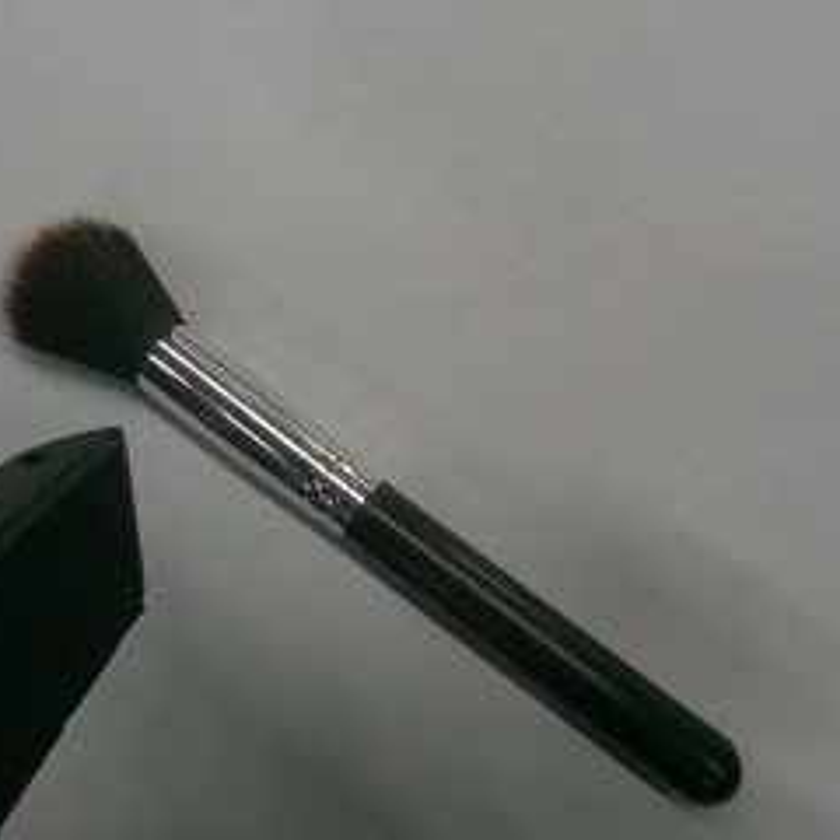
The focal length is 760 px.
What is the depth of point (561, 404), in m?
0.14
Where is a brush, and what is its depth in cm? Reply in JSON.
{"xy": [89, 306], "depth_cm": 13.4}
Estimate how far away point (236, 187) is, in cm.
15.3
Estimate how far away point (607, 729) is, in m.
0.12
